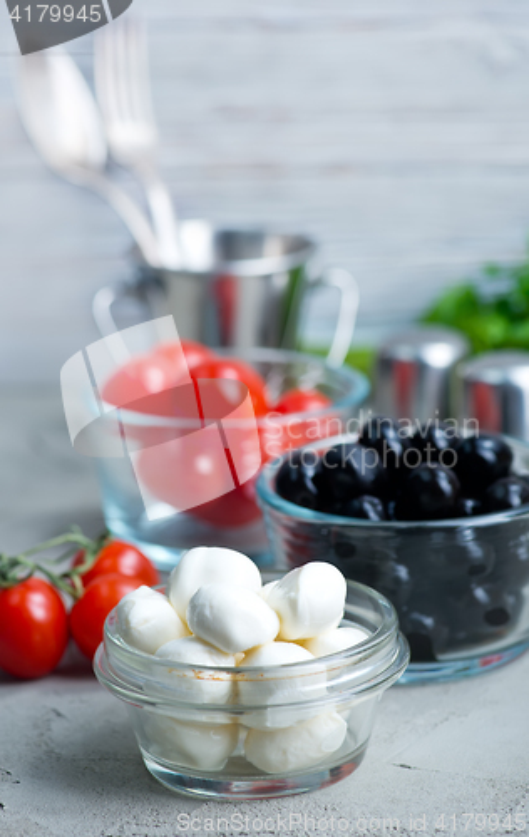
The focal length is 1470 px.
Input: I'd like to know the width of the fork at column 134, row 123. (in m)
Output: 0.024 m
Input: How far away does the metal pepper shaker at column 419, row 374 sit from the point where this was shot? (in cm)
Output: 67.9 cm
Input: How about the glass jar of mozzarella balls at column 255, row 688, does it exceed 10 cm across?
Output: no
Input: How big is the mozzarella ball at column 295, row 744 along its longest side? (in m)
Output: 0.028 m
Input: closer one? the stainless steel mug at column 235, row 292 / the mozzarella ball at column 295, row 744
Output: the mozzarella ball
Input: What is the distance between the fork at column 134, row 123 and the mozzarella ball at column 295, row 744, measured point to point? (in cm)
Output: 46.5 cm
